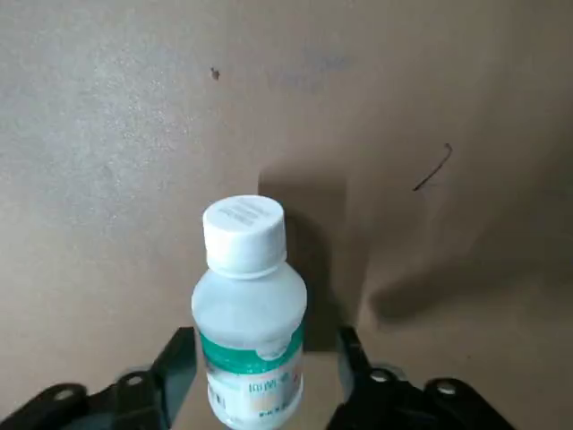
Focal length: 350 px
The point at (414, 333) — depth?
About 16.2 centimeters from the camera.
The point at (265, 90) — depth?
About 12.1 centimeters from the camera.
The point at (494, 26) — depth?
About 10.1 centimeters from the camera.
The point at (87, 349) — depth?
About 21.7 centimeters from the camera.
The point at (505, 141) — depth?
About 11.5 centimeters from the camera.
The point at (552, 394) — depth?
About 16.5 centimeters from the camera.
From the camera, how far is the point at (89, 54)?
Roughly 12.6 centimeters.
